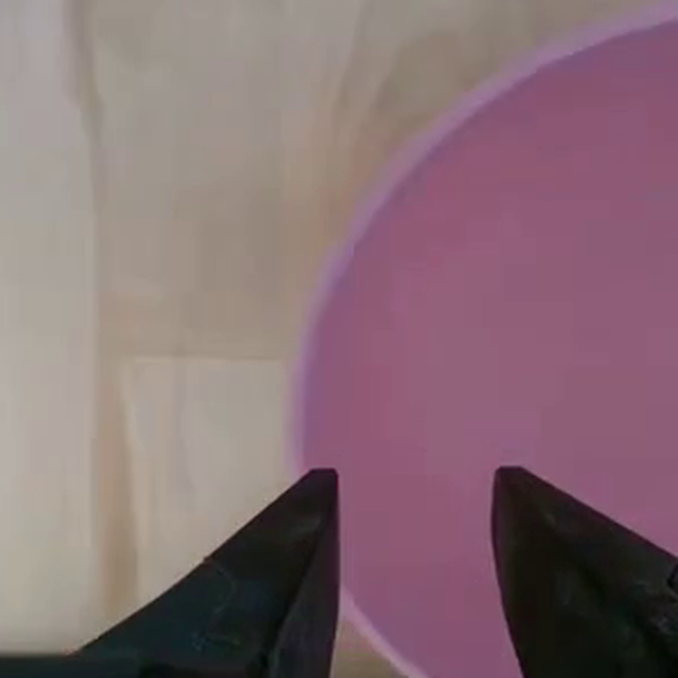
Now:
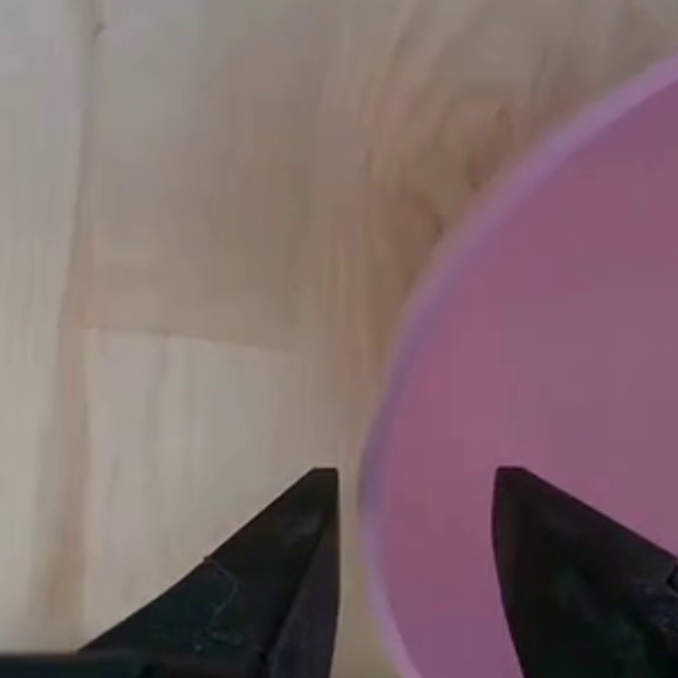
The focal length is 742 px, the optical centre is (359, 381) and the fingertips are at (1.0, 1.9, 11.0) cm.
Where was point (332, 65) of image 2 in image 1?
[287, 113]
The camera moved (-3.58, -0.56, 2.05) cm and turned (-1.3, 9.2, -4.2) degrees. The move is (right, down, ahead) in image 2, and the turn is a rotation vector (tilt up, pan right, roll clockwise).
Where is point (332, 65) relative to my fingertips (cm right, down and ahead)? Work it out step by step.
In image 1: (287, 113)
Lens distortion: small
Without the rotation = (287, 113) rotated by (1.3, -9.2, 4.2) degrees = (184, 77)
Shift in x = 184 - 332 = -148 px
Pixels from centre = 184 - 359 = -175 px
Depth = (focal length * move right - pixels from centre * move ahead) / shift = (742 * (-3.58) - (-175) * 2.05) / (-148) = (-2656.36 - (-358.75)) / (-148) = -2297.61 / (-148) = 15.5 cm
Right of the camera = (x - centre x) * depth / focal length = (332 - 359) * 15.5 / 742 = -0.6 cm
Down from the camera = (y - centre y) * depth / focal length = (65 - 381) * 15.5 / 742 = -6.6 cm
From the fingertips = (right, down, depth) - fingertips = (-0.6, -6.6, 15.5) - (1.0, 1.9, 11.0) = (-1.6, -8.5, 4.5) cm
Between the fingers? no
